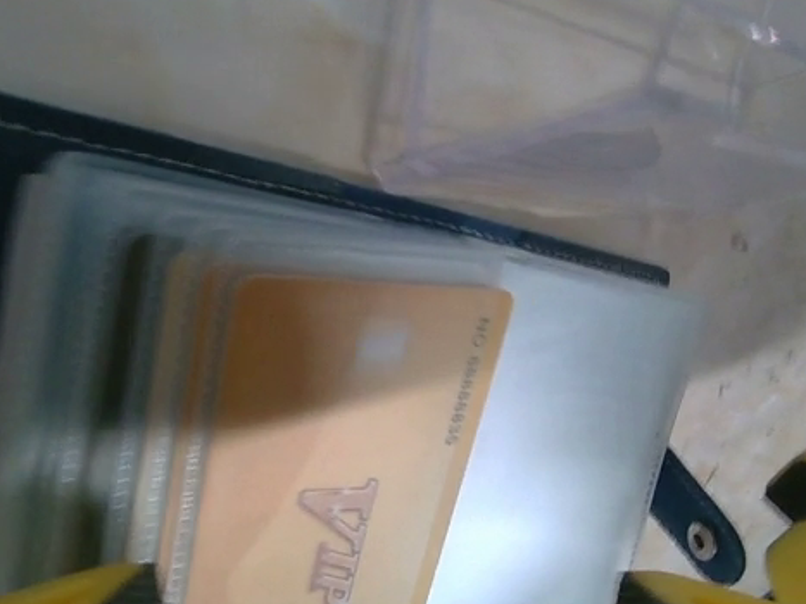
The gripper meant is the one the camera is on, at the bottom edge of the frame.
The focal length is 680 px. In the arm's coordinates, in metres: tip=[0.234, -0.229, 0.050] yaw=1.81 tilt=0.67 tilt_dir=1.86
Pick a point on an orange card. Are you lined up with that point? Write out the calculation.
Orange card: pixel (325, 520)
Where the gripper would land if it went straight down: (296, 514)
Gap right in the image ~ 0.006 m
Gap up in the image ~ -0.004 m
Image right, in the arm's axes = (cos(yaw), sin(yaw)) = (cos(1.81), sin(1.81)) = (-0.237, 0.972)
Image up, in the arm's axes = (-sin(yaw), cos(yaw)) = (-0.972, -0.237)
Move = gap right * image right + gap up * image up = 0.006 * (-0.237, 0.972) + (-0.004) * (-0.972, -0.237) = (0.002, 0.007) m
New position = tip + move = (0.234, -0.229) + (0.002, 0.007) = (0.236, -0.222) m
Distance to move = sqrt(0.002**2 + 0.007**2) = 0.007 m
Lined up (within 0.02 m)? 0.007 < 0.02, so yes
